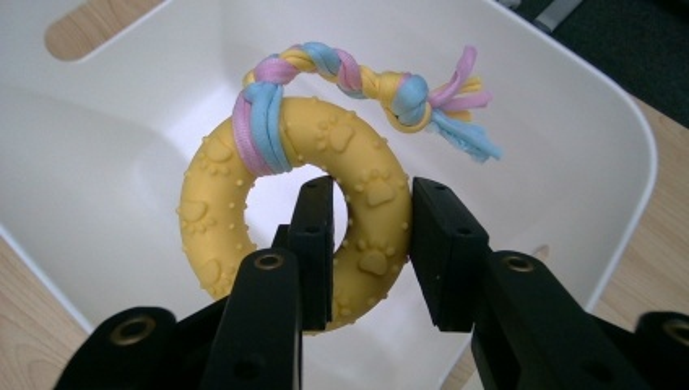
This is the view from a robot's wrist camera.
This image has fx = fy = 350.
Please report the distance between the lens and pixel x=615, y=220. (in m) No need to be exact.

Around 0.12 m

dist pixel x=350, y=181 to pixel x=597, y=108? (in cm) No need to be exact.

Around 11 cm

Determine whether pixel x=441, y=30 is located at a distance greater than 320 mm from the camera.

No

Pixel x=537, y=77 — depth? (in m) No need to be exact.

Around 0.15 m

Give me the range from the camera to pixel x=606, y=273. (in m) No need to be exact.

Around 0.11 m

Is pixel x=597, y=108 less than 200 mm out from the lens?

Yes

